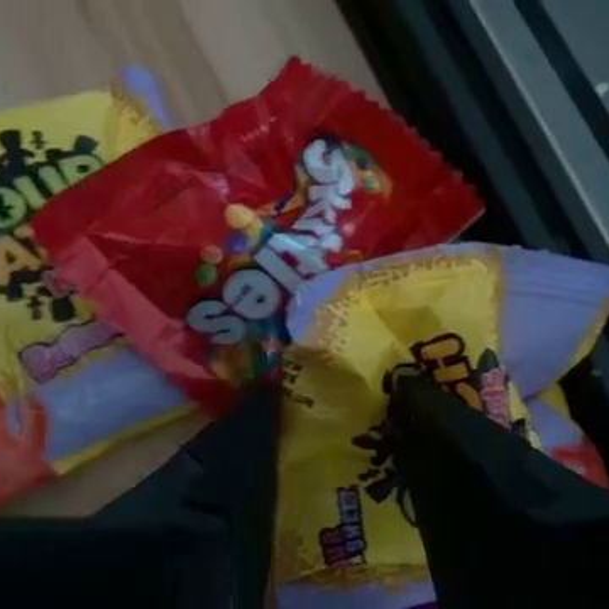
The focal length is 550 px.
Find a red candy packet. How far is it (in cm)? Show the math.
Pixel: (298, 186)
Edges: (114, 323), (390, 113)
Size in the image = √((390 - 114)² + (323 - 113)²) = 347 px
Actual size ≈ 7.4 cm
Depth = focal length · actual size / size in the image = 550 · 7.4 / 347 = 11.7 cm
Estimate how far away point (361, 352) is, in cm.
9.5
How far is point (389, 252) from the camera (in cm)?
11.9
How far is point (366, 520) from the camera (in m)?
0.10
